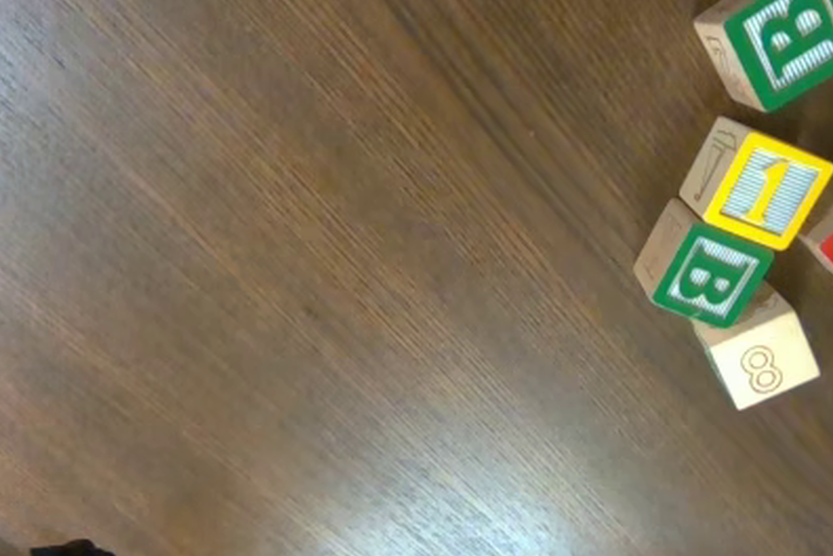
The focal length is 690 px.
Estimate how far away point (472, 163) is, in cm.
23.9
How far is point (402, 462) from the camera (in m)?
0.298
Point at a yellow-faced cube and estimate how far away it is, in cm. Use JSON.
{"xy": [754, 186], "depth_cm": 20.8}
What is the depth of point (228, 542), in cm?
32.4
